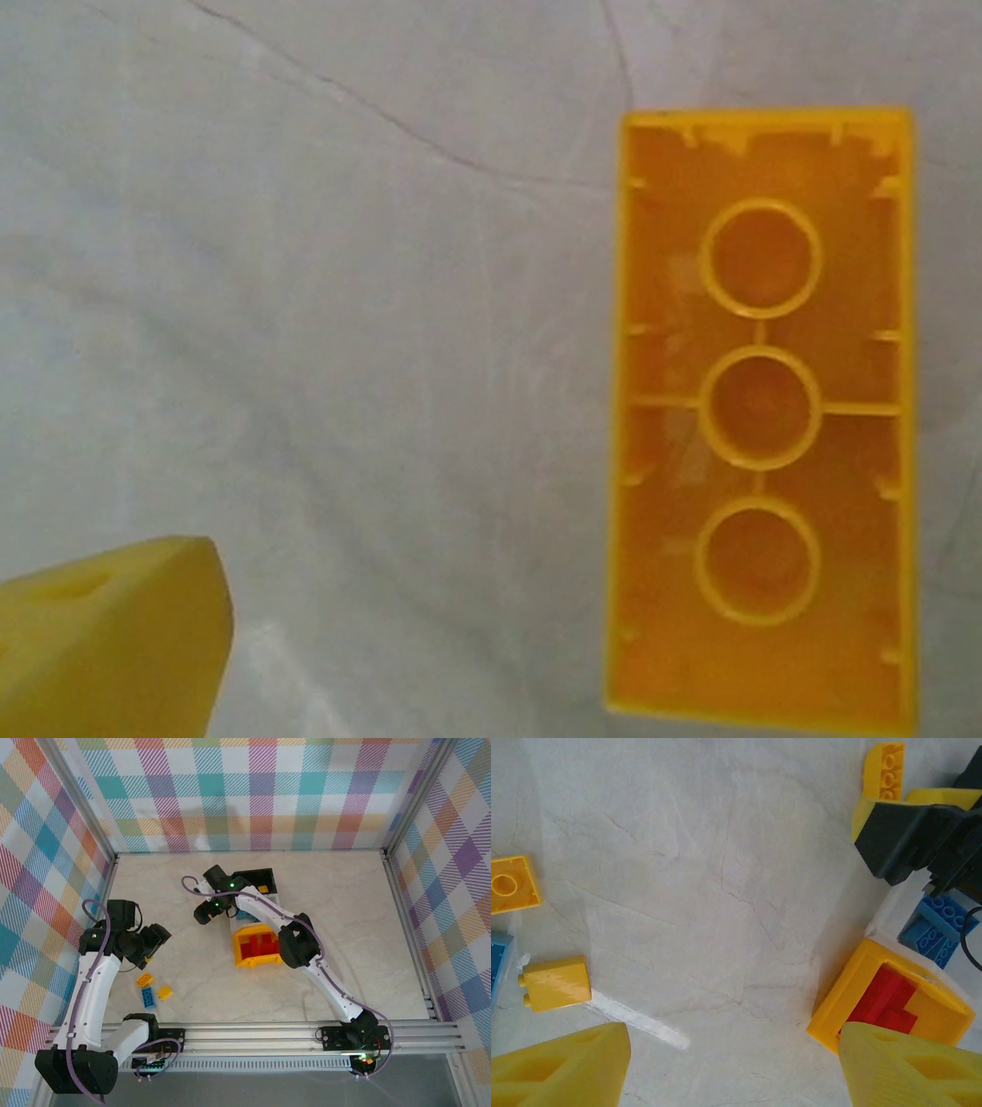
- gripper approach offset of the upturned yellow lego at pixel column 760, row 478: 1.0 centimetres
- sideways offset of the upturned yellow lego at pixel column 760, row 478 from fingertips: Right: 1.5 centimetres
